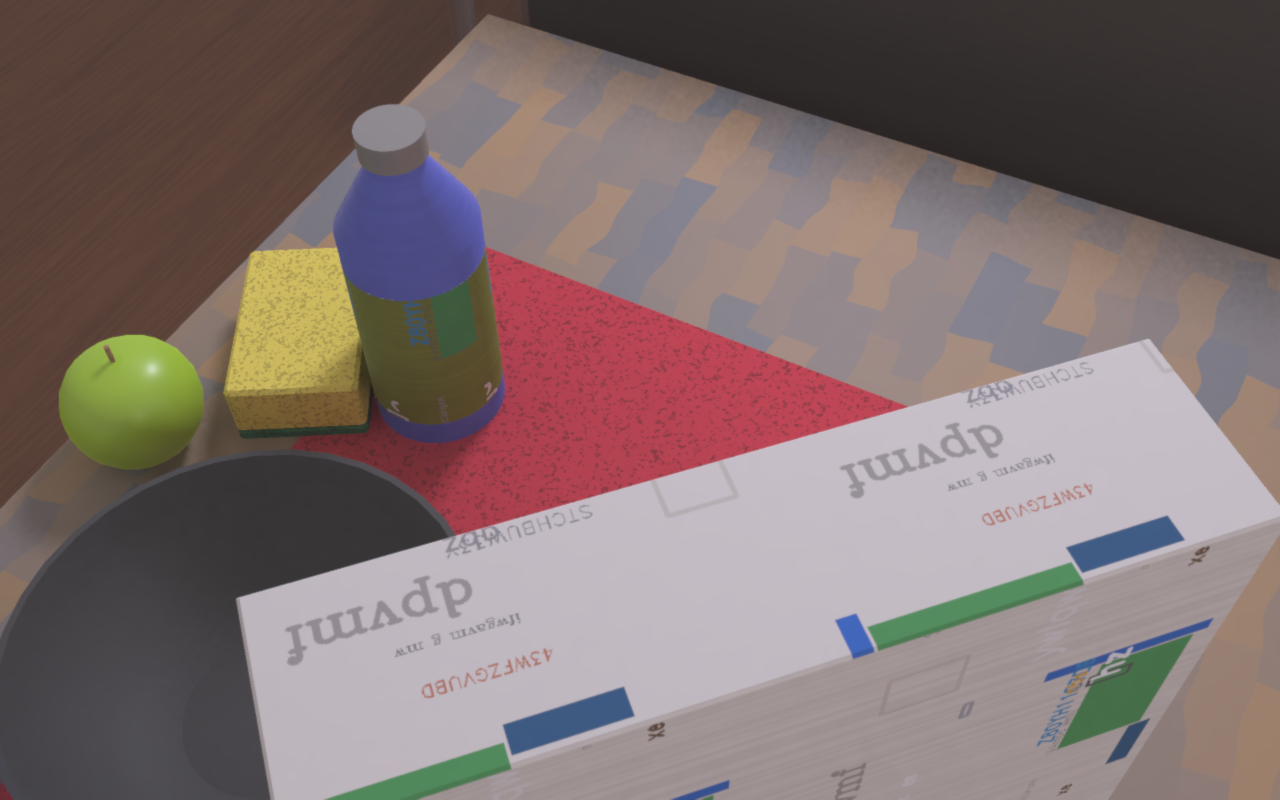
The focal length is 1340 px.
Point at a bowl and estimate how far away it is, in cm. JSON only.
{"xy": [165, 626], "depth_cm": 58.4}
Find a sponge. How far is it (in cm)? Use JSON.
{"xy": [297, 350], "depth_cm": 65.6}
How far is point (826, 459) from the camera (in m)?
0.302
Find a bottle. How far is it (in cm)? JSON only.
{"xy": [419, 283], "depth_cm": 57.8}
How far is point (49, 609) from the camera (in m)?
0.548
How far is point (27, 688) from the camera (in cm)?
53.0
